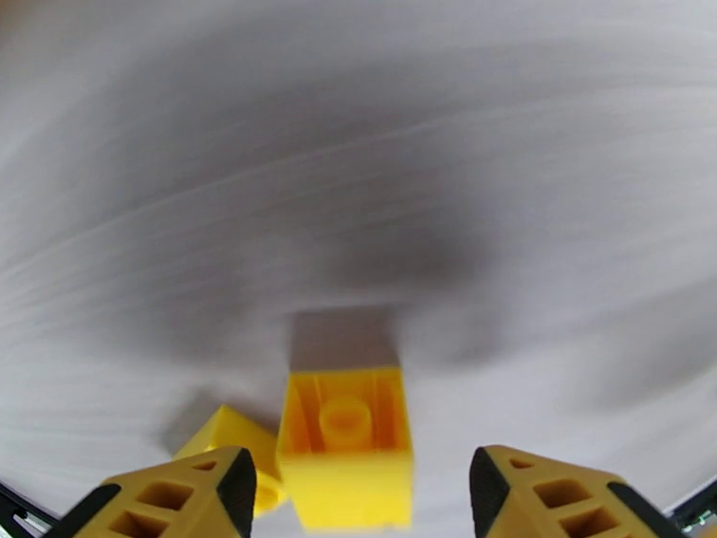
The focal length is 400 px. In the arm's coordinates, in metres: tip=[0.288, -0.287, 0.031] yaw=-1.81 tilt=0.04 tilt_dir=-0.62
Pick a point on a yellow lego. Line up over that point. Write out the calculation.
Yellow lego: at (343, 443)
Spot straight below the gripper: (359, 476)
Offset right in the image: about -0.003 m
Offset up in the image: about 0.013 m
Image right, in the arm's axes = (cos(yaw), sin(yaw)) = (cos(-1.81), sin(-1.81)) = (-0.237, -0.972)
Image up, in the arm's axes = (-sin(yaw), cos(yaw)) = (0.972, -0.237)
Move = offset right * image right + offset up * image up = -0.003 * (-0.237, -0.972) + 0.013 * (0.972, -0.237) = (0.013, 0.000) m
New position = tip + move = (0.288, -0.287) + (0.013, 0.000) = (0.301, -0.287) m
Length of the move = sqrt(0.013^2 + 0.000^2) = 0.013 m
Lined up before the move (within 0.02 m)? 0.013 < 0.02, so yes
